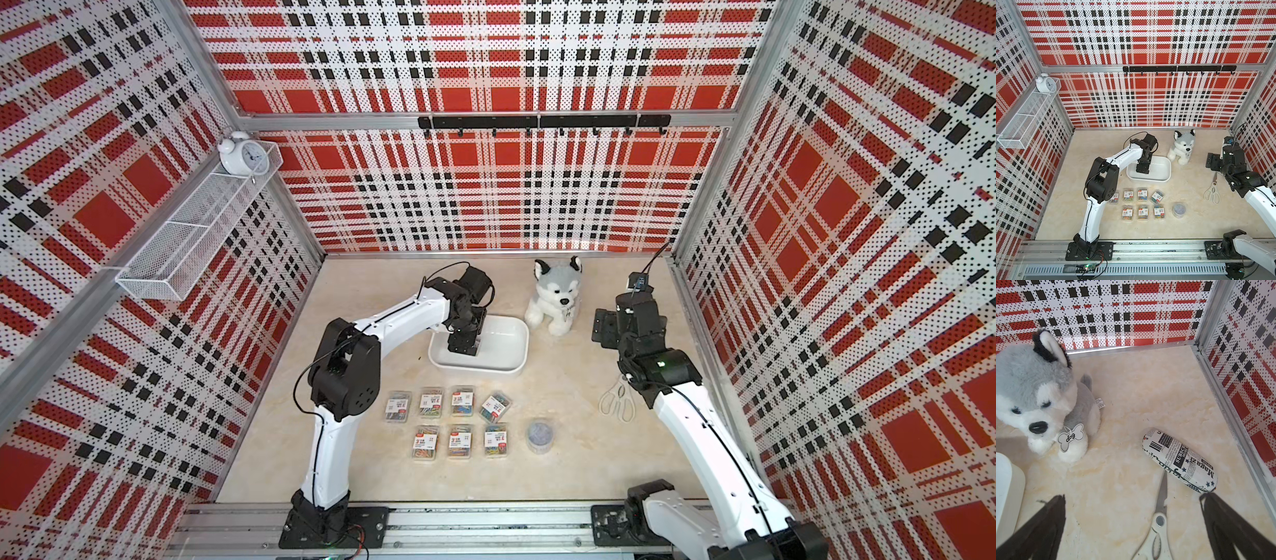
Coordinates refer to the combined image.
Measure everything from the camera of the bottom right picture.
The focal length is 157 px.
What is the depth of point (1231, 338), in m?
0.45
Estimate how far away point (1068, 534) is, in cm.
28.2
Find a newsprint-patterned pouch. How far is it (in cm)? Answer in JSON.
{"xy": [1178, 460], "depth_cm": 30.6}
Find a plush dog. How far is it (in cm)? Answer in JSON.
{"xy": [1032, 393], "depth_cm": 18.5}
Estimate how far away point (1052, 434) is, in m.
0.22
